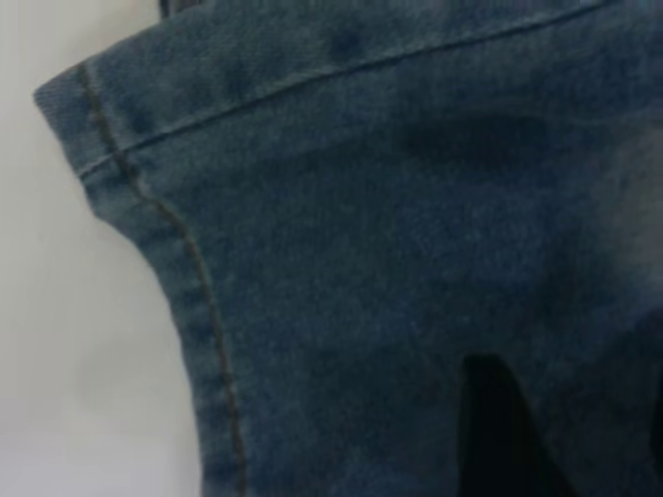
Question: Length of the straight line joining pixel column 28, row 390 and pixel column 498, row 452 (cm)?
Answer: ~16.0 centimeters

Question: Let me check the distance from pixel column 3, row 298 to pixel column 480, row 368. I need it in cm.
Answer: They're about 15.2 centimeters apart.

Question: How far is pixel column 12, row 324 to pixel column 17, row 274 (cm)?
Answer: Approximately 1.6 centimeters.

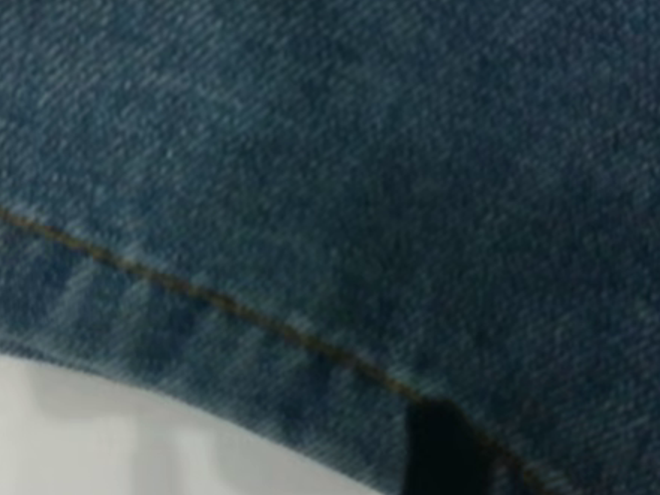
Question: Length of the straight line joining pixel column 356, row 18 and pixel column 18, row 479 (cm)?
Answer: ~9.2 centimeters

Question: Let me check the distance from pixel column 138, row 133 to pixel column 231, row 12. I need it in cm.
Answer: They're about 1.9 centimeters apart.

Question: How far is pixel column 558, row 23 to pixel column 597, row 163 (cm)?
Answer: Approximately 1.8 centimeters.

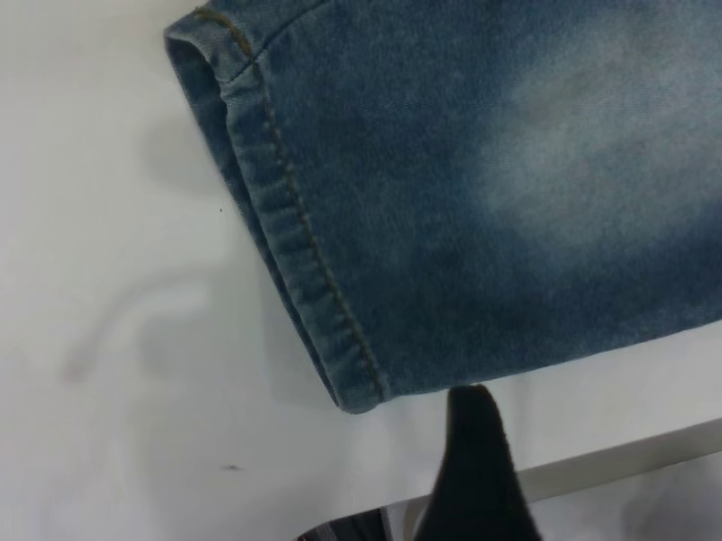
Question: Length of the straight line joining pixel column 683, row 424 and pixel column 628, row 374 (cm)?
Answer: ~3.2 centimeters

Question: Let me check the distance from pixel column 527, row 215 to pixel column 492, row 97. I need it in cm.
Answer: They're about 4.5 centimeters apart.

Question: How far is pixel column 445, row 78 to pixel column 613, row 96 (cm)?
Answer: Approximately 6.4 centimeters.

